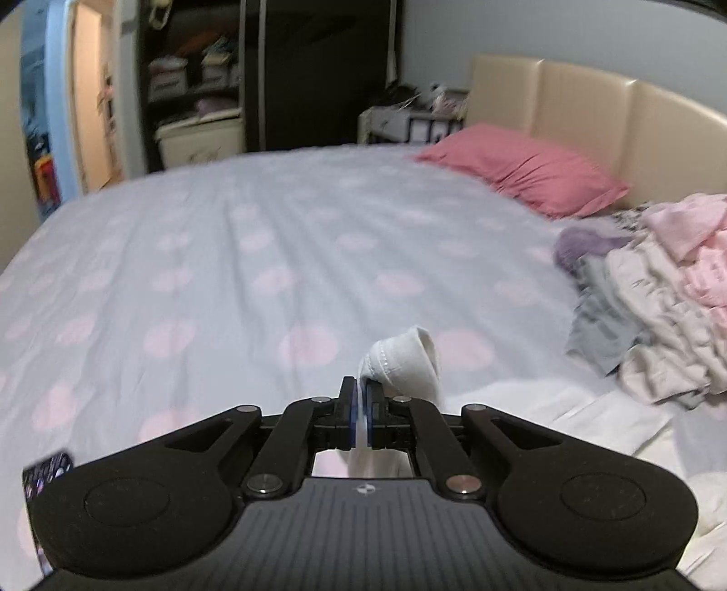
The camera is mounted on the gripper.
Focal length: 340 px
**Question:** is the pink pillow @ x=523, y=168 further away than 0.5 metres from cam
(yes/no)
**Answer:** Yes

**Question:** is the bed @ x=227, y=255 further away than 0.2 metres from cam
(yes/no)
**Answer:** Yes

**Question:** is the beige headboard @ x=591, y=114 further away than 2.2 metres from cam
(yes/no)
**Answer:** No

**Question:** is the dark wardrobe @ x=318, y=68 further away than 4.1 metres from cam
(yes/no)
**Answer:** No

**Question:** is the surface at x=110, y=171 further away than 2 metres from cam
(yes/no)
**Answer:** Yes

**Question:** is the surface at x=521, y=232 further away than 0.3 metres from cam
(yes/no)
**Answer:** Yes

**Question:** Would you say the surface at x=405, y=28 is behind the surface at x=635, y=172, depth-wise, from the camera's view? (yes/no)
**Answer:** Yes

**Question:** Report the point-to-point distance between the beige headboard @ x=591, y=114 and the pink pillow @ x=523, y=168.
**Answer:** 0.473 metres

